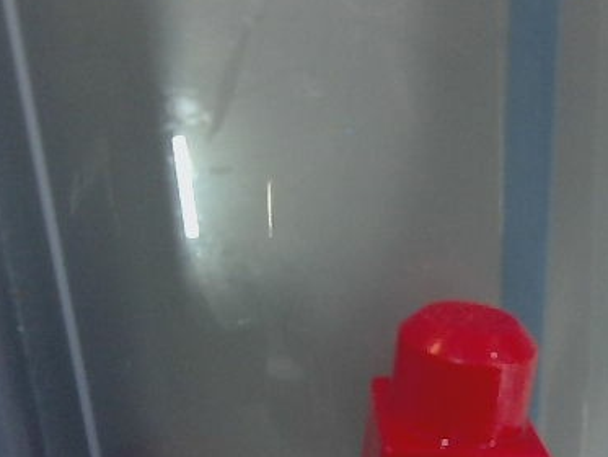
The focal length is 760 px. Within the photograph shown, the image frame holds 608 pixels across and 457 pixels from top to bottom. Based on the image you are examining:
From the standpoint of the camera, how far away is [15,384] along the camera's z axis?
160mm

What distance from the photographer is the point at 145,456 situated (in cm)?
16.7

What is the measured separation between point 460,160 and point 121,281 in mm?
73

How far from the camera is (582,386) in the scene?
163 mm

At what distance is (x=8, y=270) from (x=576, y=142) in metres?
0.117

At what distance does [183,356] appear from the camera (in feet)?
0.531

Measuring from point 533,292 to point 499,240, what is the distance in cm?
1.4

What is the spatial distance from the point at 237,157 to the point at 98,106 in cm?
2.7

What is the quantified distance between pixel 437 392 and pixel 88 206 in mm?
77

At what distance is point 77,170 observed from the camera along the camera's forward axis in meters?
0.153

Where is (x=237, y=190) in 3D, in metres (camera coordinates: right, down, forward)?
(-0.013, -0.007, 0.154)

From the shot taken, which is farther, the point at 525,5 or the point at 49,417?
the point at 49,417

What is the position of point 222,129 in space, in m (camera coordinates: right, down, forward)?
(-0.015, -0.019, 0.151)

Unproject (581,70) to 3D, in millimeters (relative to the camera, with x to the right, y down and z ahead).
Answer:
(55, -31, 147)

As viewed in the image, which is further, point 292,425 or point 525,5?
point 292,425

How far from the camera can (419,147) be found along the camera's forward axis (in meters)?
0.151

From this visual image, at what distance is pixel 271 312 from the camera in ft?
0.524

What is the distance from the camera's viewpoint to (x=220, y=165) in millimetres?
153

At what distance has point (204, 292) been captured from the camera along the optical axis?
15.9 cm
